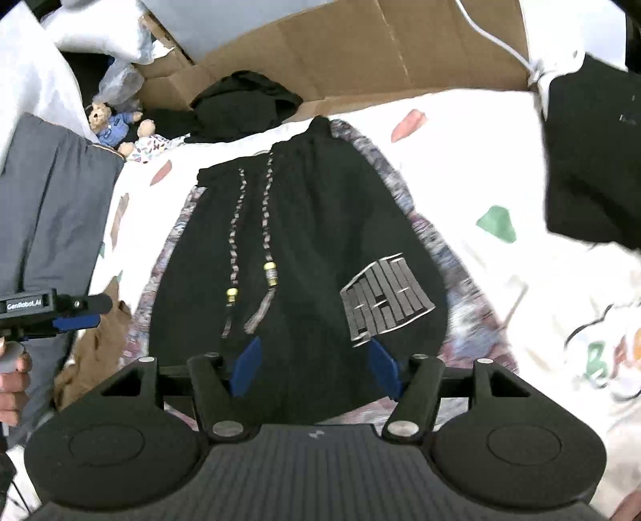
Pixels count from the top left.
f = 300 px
The point at [432, 227] or the point at [316, 410], farther from camera? Use a full sentence.
Comparing how far the point at [432, 227] and the point at [316, 410] are from the camera, the farther is the point at [432, 227].
Work out how far the patterned cloth near [448, 257] is from the camera's viewpoint. (in cm) Use a full sentence.
Along the camera's viewing axis, the patterned cloth near [448, 257] is 28.7 cm out.
What's the depth of the point at [417, 304] in this frame? (in cm) Use a full sentence.
The point at [417, 304] is at a depth of 27.2 cm.
How far back from the lens is the point at [408, 278]? (in cm) Use a full sentence.
The range from the camera to the point at [408, 278] is 28.8 cm.
